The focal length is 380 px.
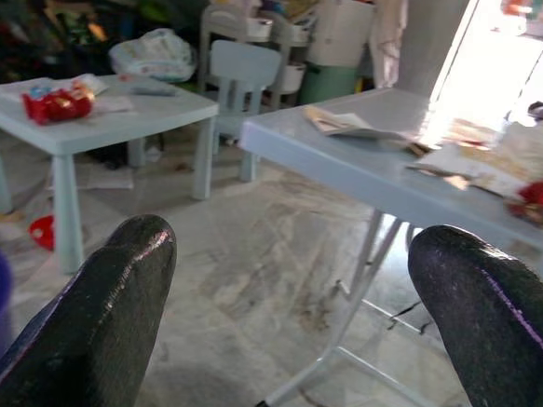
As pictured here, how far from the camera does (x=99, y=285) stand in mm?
66

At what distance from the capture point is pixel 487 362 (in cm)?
7.1

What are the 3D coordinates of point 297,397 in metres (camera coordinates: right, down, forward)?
(0.066, 0.498, 0.968)

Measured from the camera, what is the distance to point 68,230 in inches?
43.14

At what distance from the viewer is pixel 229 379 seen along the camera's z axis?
0.969 meters

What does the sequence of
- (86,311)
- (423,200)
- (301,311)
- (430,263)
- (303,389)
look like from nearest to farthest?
(86,311) → (430,263) → (423,200) → (303,389) → (301,311)

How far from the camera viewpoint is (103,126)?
3.606 ft

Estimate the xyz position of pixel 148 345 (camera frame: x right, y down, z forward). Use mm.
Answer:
(-28, 33, 86)

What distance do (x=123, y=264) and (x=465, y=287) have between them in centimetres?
7.0

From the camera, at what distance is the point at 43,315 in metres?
0.063

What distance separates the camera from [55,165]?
3.329ft

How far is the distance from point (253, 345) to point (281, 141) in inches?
29.29

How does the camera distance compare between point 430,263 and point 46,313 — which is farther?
point 430,263

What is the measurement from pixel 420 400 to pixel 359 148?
69.7 cm

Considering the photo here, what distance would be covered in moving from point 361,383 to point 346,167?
79.5 centimetres

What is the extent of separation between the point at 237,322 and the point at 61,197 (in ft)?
2.033

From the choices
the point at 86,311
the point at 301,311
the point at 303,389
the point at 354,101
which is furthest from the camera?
the point at 301,311

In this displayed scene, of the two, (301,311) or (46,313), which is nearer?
(46,313)

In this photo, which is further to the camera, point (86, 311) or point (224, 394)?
point (224, 394)

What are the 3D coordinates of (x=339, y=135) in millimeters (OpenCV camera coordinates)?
(100, -101, 563)

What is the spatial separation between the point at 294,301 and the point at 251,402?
0.387m

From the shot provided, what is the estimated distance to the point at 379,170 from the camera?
1.550 ft

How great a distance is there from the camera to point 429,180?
47.9 centimetres
